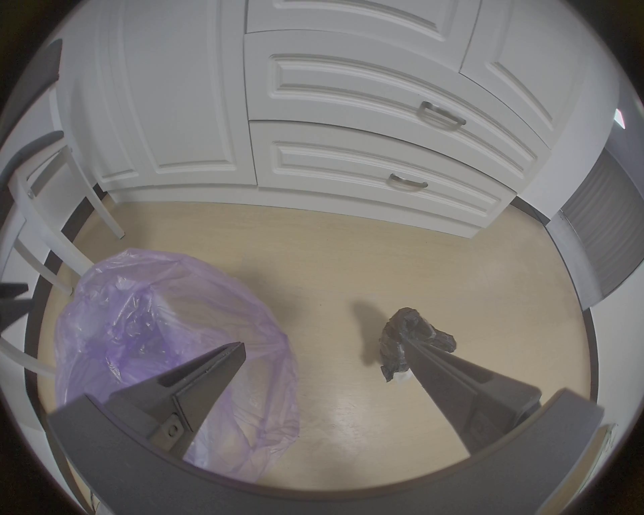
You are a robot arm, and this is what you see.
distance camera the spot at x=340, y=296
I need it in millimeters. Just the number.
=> 393
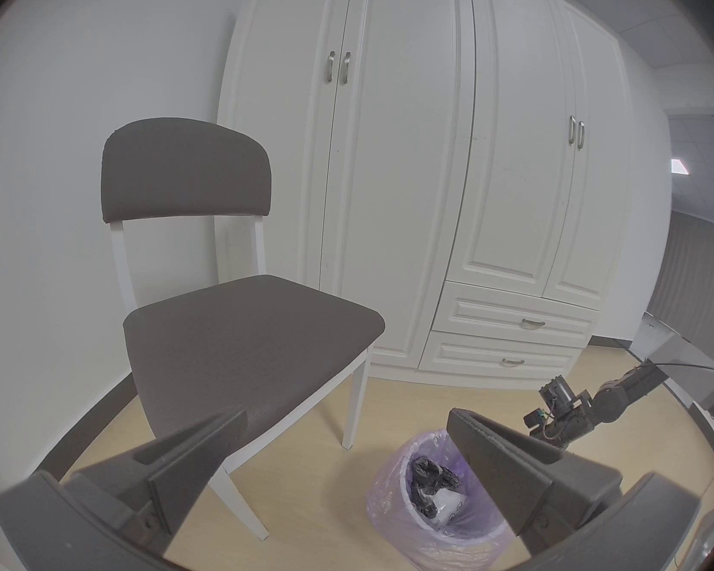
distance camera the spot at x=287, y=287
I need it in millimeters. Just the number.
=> 494
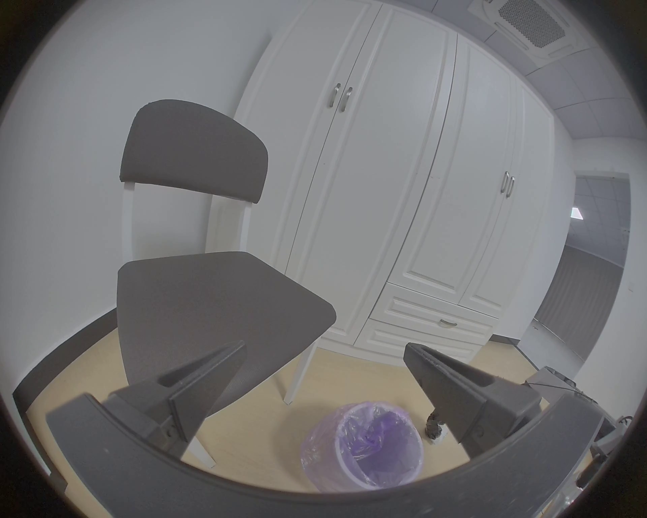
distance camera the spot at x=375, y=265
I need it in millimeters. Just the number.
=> 666
